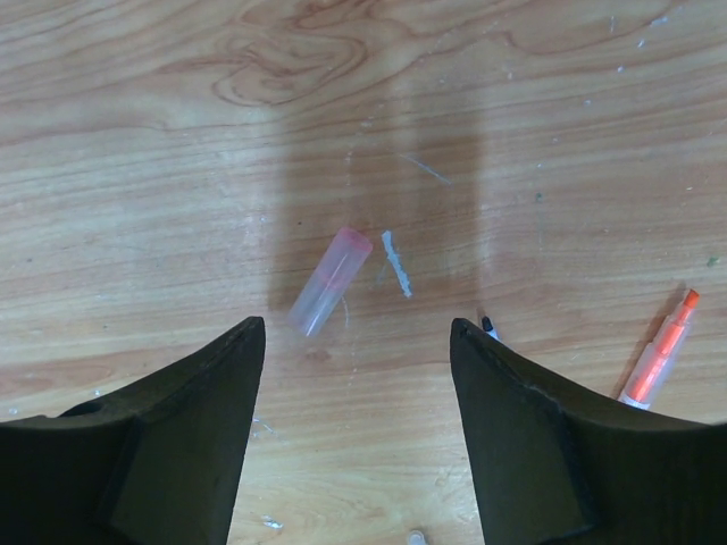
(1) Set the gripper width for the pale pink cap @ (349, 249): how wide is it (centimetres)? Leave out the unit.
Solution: 1.3
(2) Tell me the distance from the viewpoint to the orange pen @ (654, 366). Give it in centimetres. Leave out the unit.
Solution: 15.8
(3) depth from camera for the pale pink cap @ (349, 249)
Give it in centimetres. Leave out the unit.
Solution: 14.7
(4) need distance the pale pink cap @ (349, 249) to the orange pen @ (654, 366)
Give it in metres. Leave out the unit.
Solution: 0.118
